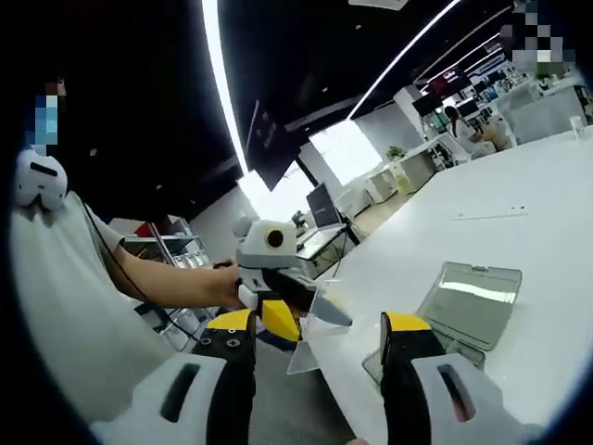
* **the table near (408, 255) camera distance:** 1.8 ft.
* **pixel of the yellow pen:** Yellow pen not visible.
